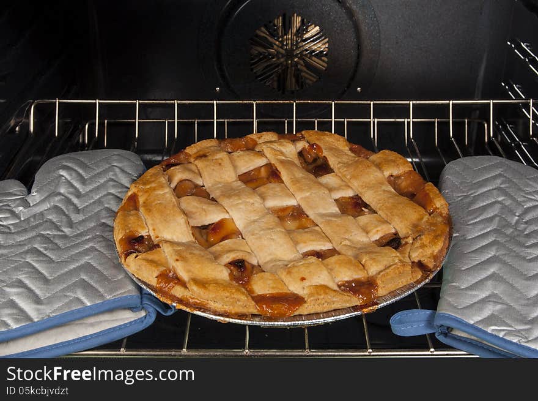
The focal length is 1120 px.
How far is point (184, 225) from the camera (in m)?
0.82
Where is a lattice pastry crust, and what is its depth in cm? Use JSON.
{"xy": [280, 226], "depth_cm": 82.8}
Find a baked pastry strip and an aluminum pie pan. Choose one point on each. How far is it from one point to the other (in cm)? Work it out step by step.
Baked pastry strip: pixel (332, 217), depth ≈ 84.2 cm
Aluminum pie pan: pixel (303, 318), depth ≈ 75.8 cm
Difference across the image ≈ 7.1 cm
Depth difference = 84.2 - 75.8 = 8.4 cm
Straight-line distance = √(difference across the image² + depth difference²) = √(7.1² + 8.4²) = 11.0 cm
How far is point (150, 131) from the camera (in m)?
1.11
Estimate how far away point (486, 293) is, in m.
0.80
